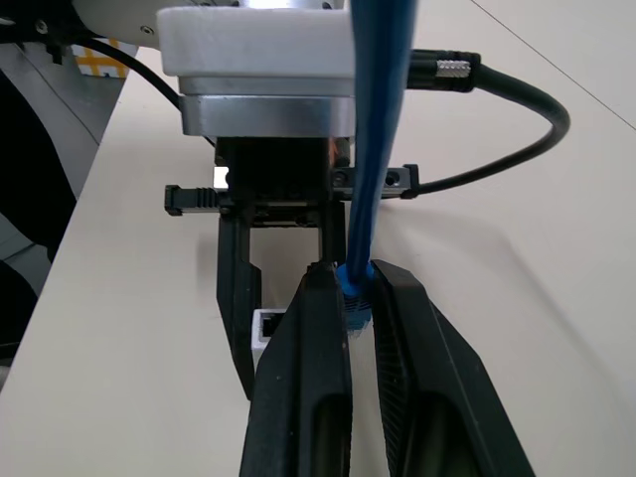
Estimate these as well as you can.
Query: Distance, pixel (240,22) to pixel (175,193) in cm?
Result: 8cm.
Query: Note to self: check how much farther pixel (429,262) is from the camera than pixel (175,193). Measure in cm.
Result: 7cm.
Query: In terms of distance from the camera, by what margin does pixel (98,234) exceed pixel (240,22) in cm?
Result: 13cm.
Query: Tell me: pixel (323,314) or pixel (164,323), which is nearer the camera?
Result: Pixel (323,314).
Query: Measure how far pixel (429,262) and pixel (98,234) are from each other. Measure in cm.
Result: 19cm.
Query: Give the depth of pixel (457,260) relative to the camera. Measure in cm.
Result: 22cm.
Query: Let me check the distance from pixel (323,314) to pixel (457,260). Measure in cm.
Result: 17cm.
